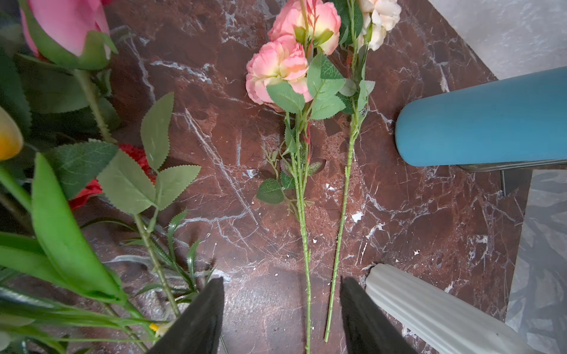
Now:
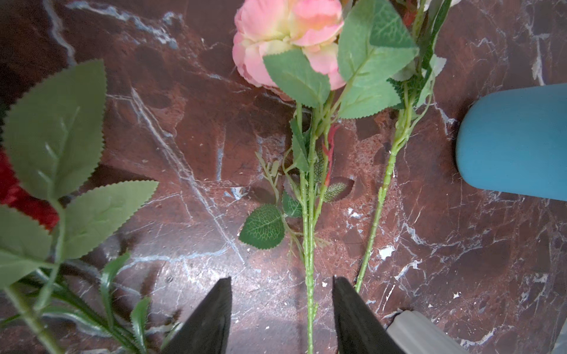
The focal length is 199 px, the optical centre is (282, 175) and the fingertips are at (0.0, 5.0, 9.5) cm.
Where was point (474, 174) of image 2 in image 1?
[411, 156]
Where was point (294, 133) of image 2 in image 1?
[287, 129]
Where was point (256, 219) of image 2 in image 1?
[265, 186]
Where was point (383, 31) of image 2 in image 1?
[326, 72]
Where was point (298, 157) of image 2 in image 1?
[290, 144]
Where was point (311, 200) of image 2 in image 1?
[300, 175]
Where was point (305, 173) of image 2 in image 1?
[294, 155]
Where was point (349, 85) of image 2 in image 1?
[315, 99]
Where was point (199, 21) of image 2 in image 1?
[223, 67]
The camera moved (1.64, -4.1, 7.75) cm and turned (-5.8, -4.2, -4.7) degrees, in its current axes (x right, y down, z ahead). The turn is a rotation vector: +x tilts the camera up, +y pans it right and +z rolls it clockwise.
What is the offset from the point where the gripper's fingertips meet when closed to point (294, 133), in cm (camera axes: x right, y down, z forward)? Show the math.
Match in image 1: (287, 129)
Lens distortion: small, but non-square pixels can throw off triangulation
Depth by eye ~ 13.8 cm
Right of the camera = (x - centre x) * depth / focal length = (294 - 282) * 13.8 / 199 = 0.8 cm
Down from the camera = (y - centre y) * depth / focal length = (133 - 175) * 13.8 / 199 = -2.9 cm
From the fingertips = (right, down, depth) - fingertips = (0.8, -2.9, 13.8) - (0.0, 5.0, 9.5) = (0.8, -7.9, 4.3) cm
Is that point where the fingertips would close? no
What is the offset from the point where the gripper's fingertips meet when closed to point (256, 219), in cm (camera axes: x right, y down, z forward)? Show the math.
Match in image 1: (265, 186)
Lens distortion: small
With the camera's turn undone = (265, 186) rotated by (5.8, 4.2, 4.7) degrees = (280, 165)
Disparity in y = 165 - 219 = -54 px
Pixels from centre = 165 - 175 = -10 px
Depth = (focal length * move down - pixels from centre * move ahead) / disparity = (199 * (-4.1) - (-10) * 7.75) / (-54) = (-815.9 - (-77.5)) / (-54) = -738.4 / (-54) = 13.7 cm
Right of the camera ~ -1.8 cm
Down from the camera ~ 2.8 cm
From the fingertips = (right, down, depth) - fingertips = (-1.8, 2.8, 13.7) - (0.0, 5.0, 9.5) = (-1.8, -2.2, 4.2) cm
Is that point where the fingertips would close? no
